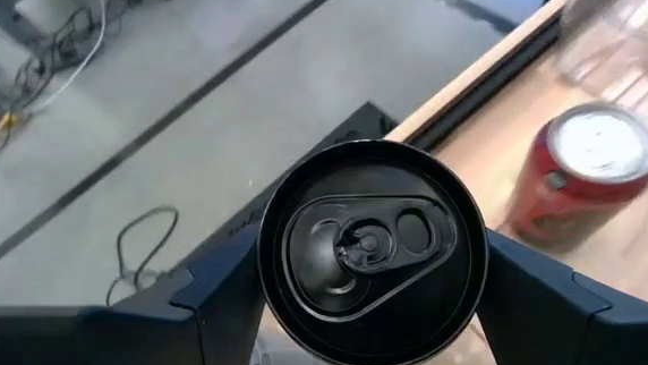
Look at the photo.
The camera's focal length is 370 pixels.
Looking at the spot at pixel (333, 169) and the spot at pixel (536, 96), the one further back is the spot at pixel (536, 96).
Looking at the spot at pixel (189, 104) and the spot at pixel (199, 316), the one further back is the spot at pixel (189, 104).
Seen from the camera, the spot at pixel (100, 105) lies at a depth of 189 centimetres.
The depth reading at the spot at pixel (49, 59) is 214 centimetres.
